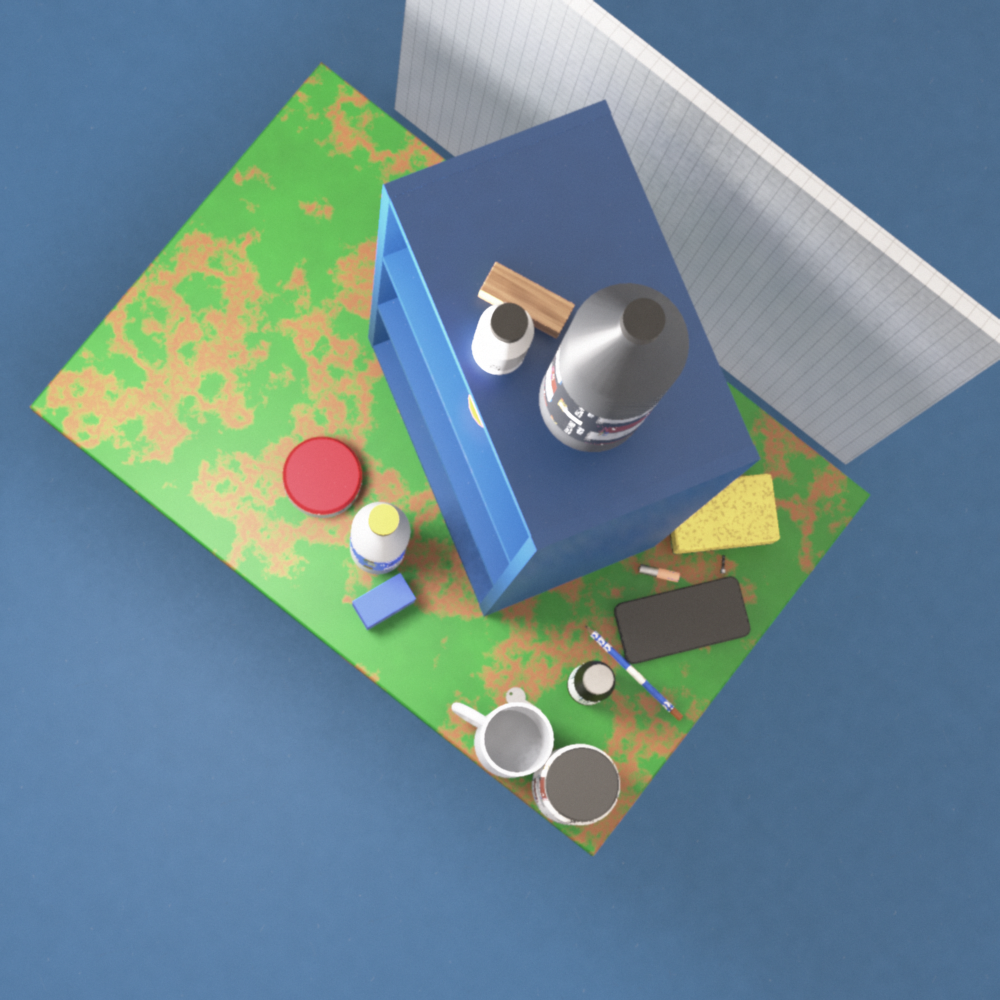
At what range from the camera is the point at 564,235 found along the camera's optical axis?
6.363ft

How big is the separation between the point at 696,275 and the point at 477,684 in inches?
27.92

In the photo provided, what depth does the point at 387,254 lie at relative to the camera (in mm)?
2129

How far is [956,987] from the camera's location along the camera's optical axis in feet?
10.237

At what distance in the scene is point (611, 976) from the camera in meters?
3.087

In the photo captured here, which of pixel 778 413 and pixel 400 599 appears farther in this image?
pixel 778 413

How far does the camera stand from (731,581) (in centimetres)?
253.0

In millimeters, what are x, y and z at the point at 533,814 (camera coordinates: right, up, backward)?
(45, -420, -3109)

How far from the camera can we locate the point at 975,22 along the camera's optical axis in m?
3.311

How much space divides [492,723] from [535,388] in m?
0.663

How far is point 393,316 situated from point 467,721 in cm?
44.8

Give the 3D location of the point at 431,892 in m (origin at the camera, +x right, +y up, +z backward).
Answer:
(-0.091, -0.520, -3.084)

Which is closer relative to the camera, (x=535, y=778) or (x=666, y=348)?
(x=666, y=348)

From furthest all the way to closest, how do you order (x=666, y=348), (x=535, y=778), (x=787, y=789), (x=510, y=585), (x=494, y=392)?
1. (x=787, y=789)
2. (x=535, y=778)
3. (x=510, y=585)
4. (x=494, y=392)
5. (x=666, y=348)

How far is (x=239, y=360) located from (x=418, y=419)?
205 mm

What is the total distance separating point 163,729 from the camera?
121.52 inches

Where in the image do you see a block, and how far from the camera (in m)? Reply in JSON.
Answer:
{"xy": [383, 601], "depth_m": 2.463}

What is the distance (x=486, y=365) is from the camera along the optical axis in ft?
6.232
